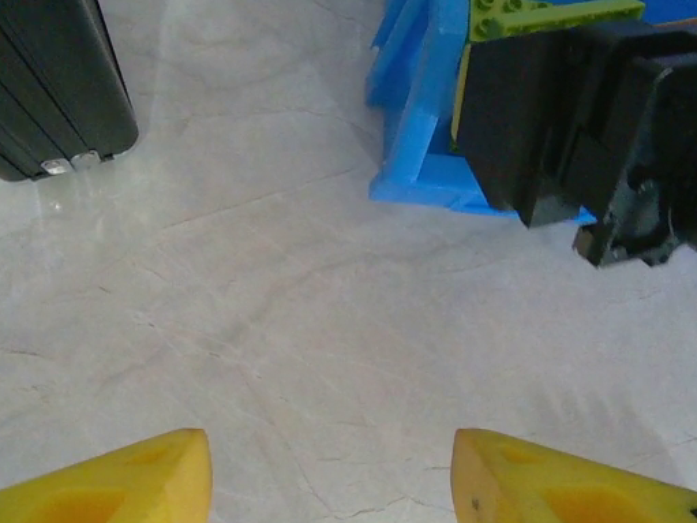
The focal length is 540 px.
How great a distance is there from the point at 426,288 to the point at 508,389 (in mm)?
67

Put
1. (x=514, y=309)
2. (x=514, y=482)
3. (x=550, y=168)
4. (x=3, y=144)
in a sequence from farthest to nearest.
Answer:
(x=514, y=309) > (x=3, y=144) > (x=550, y=168) > (x=514, y=482)

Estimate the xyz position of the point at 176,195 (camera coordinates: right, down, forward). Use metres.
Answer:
(-0.084, -0.032, 0.259)

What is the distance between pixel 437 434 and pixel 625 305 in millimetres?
130

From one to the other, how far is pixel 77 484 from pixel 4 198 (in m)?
0.221

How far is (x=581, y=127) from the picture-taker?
149 mm

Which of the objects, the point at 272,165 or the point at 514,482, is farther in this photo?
the point at 272,165

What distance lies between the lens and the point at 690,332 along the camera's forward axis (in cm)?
30.9

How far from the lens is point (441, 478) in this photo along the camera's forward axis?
0.266 m

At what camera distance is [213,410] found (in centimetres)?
24.8

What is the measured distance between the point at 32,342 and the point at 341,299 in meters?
0.145

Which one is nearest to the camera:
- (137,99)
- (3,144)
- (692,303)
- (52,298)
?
(3,144)

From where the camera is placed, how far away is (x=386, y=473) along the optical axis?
10.25 inches

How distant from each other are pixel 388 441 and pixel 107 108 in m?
0.194

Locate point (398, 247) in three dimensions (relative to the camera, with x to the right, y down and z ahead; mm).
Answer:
(26, -7, 280)

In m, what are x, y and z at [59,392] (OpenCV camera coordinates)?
(-0.130, 0.059, 0.234)

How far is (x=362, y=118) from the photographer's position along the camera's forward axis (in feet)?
0.940

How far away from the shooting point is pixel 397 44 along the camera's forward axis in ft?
0.785

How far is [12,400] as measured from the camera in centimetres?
23.0

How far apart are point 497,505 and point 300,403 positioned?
0.193 meters

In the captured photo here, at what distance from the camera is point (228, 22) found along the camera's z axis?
0.279m

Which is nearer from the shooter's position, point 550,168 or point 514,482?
point 514,482

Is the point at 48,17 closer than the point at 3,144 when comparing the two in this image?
Yes
